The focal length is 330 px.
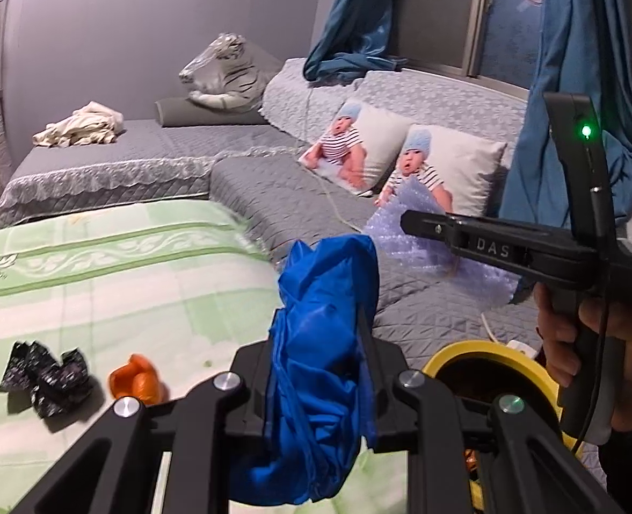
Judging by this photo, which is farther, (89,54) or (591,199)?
(89,54)

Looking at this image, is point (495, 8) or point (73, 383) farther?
point (495, 8)

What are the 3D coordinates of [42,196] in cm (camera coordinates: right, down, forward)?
(-106.4, -21.4, 94.0)

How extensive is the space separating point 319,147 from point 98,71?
1542 mm

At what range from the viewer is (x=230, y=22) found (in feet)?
5.85

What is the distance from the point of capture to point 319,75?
1.63 m

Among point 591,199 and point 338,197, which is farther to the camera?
point 338,197

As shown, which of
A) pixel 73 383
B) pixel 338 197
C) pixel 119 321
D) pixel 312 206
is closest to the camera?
pixel 73 383

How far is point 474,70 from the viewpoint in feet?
4.60

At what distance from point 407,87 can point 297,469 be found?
1.52 metres

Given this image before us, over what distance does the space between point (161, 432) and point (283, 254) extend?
81.7cm

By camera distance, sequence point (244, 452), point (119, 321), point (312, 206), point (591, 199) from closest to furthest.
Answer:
1. point (244, 452)
2. point (591, 199)
3. point (119, 321)
4. point (312, 206)

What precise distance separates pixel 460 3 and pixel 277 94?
4.211 ft

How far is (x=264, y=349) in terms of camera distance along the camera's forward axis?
0.315 feet

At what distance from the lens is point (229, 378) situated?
3.18 inches

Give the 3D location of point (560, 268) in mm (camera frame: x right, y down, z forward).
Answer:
(115, 7, 125)

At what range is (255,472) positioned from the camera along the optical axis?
0.07 meters

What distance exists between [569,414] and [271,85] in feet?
7.41

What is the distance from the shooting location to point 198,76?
1.71 m

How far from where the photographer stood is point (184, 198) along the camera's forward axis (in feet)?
4.27

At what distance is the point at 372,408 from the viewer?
0.07m

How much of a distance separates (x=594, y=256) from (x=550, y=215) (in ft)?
2.86

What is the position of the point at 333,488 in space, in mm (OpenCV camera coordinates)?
(5, 72, 84)
